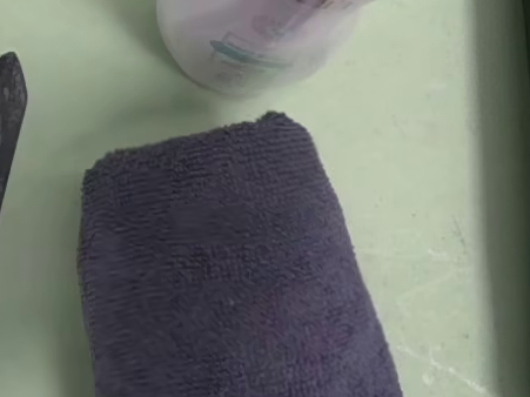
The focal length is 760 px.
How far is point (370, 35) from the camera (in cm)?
22.9
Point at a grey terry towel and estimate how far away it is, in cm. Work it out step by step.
Pixel: (248, 395)
Edges: (94, 374), (371, 307)
Size in the image = √((371 - 94)² + (374 - 307)²) = 285 px
Real size ≈ 6.4 cm
Distance from the camera = focal length · real size / size in the image = 760 · 6.4 / 285 = 17.1 cm
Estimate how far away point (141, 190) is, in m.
0.169
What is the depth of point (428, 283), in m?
0.217
